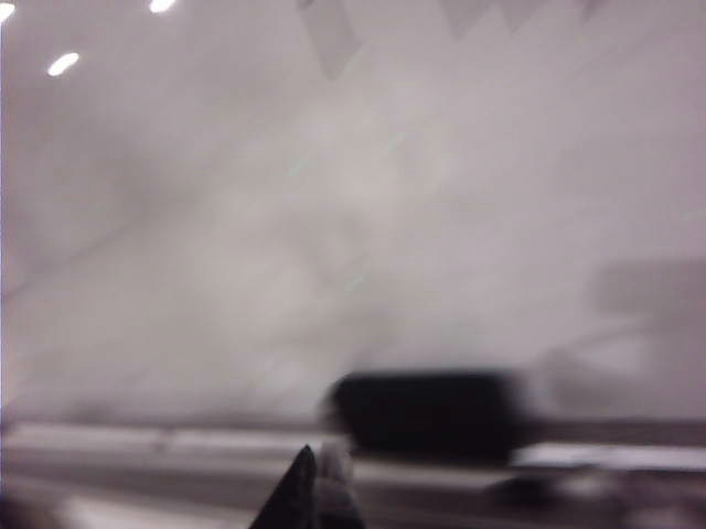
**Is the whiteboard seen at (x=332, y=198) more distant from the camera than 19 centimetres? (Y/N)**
Y.

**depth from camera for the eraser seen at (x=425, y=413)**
Approx. 35.9 centimetres.

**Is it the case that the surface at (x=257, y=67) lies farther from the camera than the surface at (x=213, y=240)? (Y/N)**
N.

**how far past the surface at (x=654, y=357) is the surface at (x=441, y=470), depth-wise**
Approx. 7.6 centimetres.

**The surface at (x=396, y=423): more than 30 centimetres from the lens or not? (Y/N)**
Y.

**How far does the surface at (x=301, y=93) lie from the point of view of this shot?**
Approx. 28.0 centimetres.

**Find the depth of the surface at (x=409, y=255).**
Approx. 30.4 centimetres.

